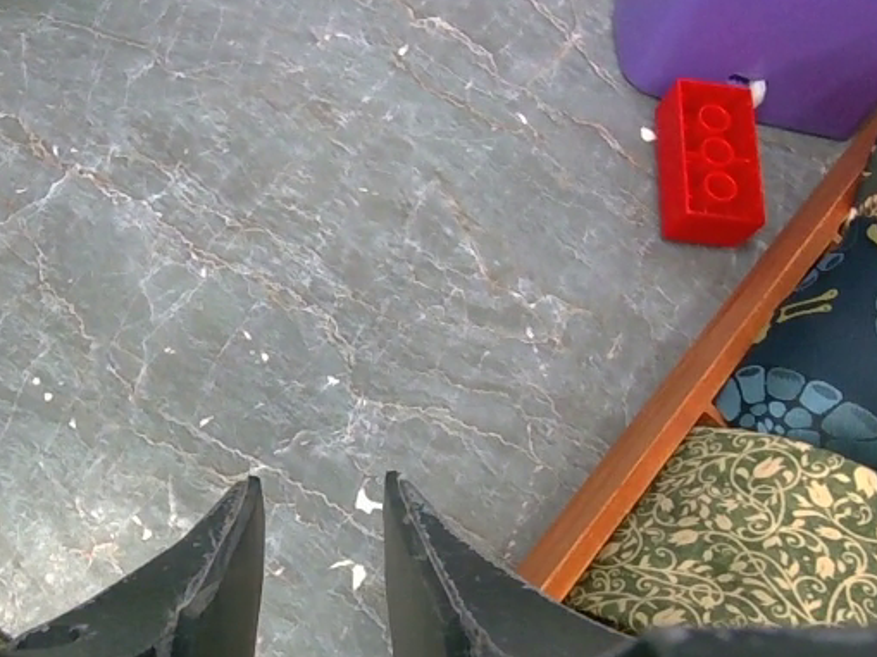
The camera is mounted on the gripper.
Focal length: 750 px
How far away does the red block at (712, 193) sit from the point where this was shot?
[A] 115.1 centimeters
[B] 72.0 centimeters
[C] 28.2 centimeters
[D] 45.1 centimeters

C

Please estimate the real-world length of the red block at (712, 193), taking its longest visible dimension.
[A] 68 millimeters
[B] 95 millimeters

A

